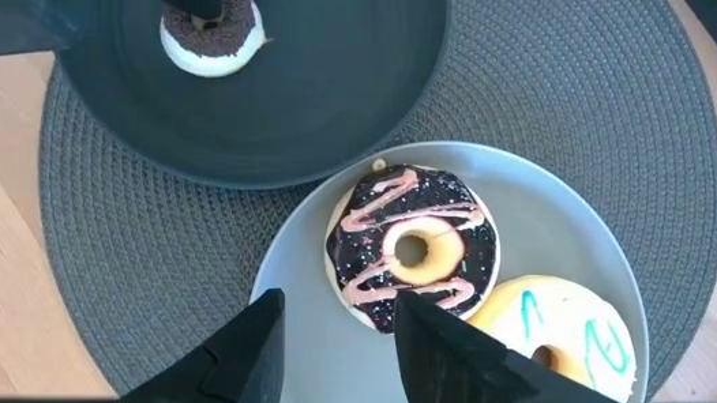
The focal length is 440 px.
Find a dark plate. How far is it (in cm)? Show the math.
Pixel: (262, 128)
Edges: (79, 93), (421, 93)
Size in the image = 421 - 79 = 342 px
Actual size ≈ 16.3 cm
Distance = focal length * actual size / size in the image = 440 * 16.3 / 342 = 21.0 cm
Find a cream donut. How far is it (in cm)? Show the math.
Pixel: (543, 313)
Edges: (494, 291), (636, 362)
Size in the image = sqrt((636 - 494)^2 + (362 - 291)^2) = 159 px
Actual size ≈ 7.2 cm
Distance = focal length * actual size / size in the image = 440 * 7.2 / 159 = 19.9 cm
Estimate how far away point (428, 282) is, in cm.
20.1
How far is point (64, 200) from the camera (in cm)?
22.8
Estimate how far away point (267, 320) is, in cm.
8.5
